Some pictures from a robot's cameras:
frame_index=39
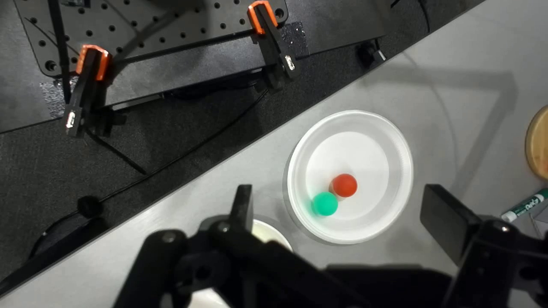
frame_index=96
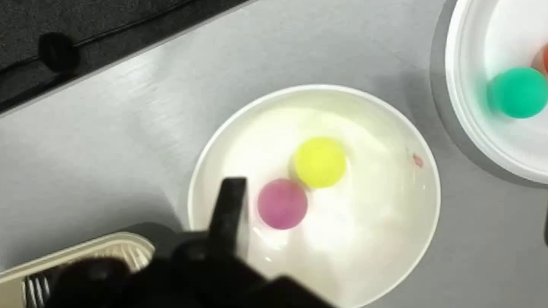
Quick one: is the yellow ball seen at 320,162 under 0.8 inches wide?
Nope.

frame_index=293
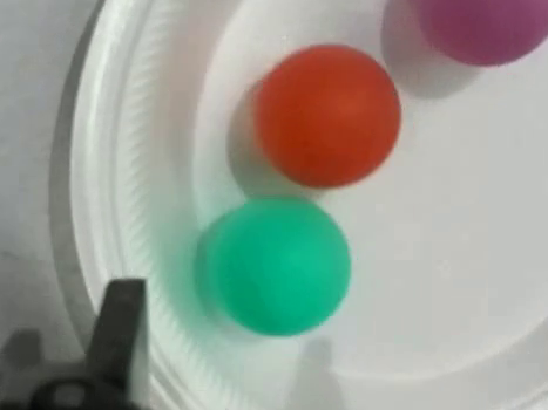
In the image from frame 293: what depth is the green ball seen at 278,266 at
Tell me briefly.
Somewhere near 8.9 inches.

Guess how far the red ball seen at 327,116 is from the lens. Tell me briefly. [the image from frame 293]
Somewhere near 8.8 inches.

